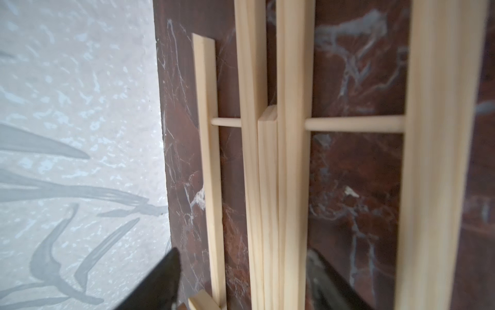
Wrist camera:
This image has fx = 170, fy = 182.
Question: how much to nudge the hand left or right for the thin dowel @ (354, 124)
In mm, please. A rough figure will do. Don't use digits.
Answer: fifty-one millimetres right

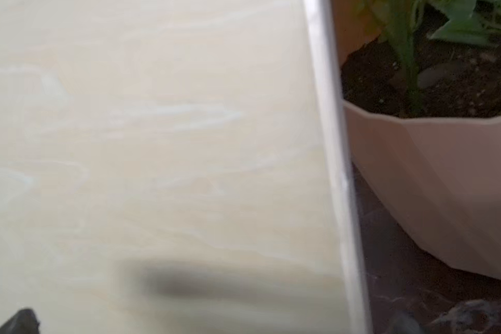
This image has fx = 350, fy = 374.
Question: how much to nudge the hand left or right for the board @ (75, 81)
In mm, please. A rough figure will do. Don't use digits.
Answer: forty-three millimetres left

